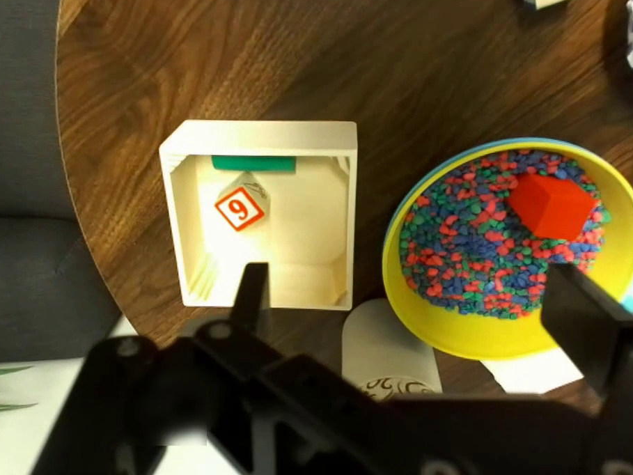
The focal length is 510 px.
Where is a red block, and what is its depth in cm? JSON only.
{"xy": [551, 204], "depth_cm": 30.7}
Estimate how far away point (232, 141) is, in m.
0.350
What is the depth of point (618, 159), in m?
0.389
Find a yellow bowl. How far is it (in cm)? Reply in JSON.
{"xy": [483, 338], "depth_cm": 40.1}
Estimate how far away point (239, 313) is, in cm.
12.7
